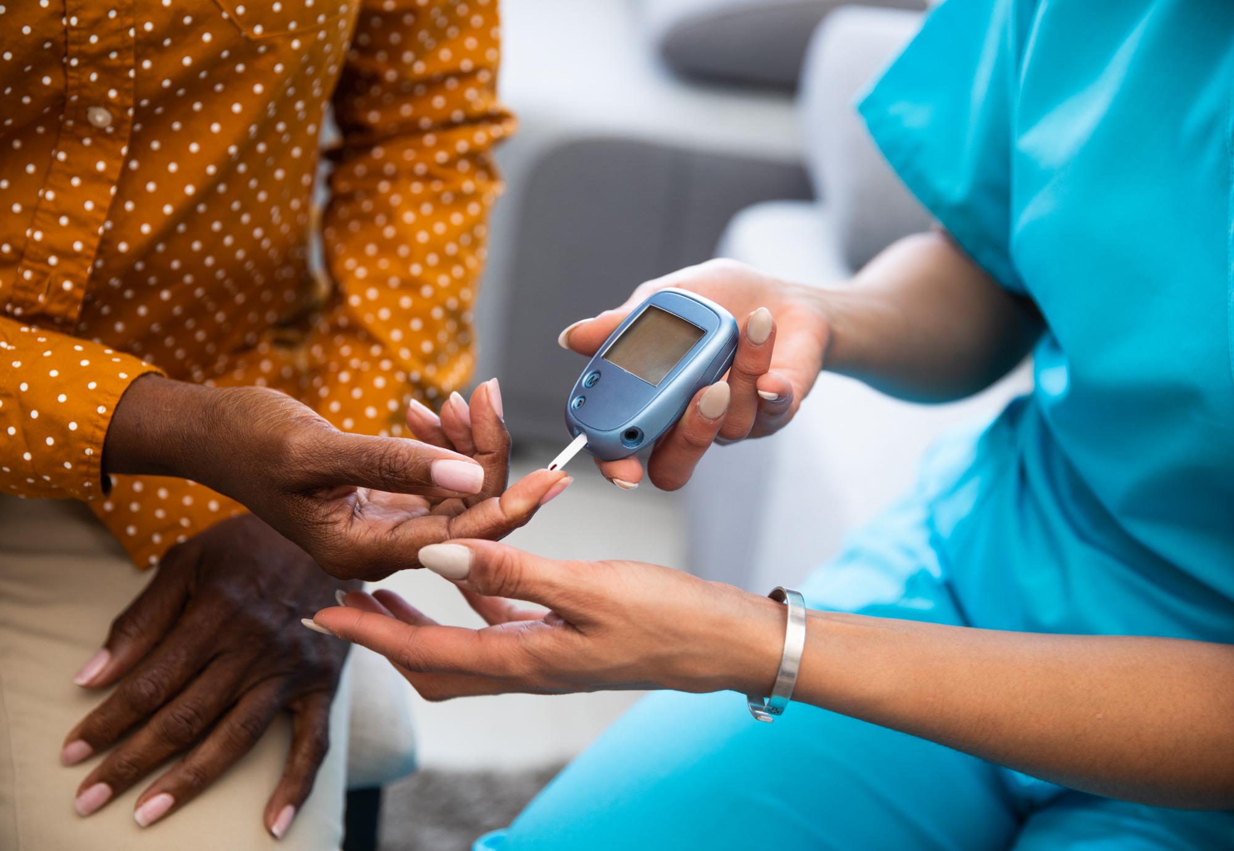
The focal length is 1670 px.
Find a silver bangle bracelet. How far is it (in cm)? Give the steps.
Pixel: (785, 657)
Endpoints: (770, 720), (798, 591)
Apparent span = √((798 − 770)² + (720 − 591)²) = 132 px
True span ≈ 5.6 cm
Depth = focal length × true span ÷ apparent span = 1670 × 5.6 ÷ 132 = 70.8 cm
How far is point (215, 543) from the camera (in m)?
0.801
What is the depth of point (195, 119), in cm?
78.0
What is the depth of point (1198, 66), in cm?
73.7
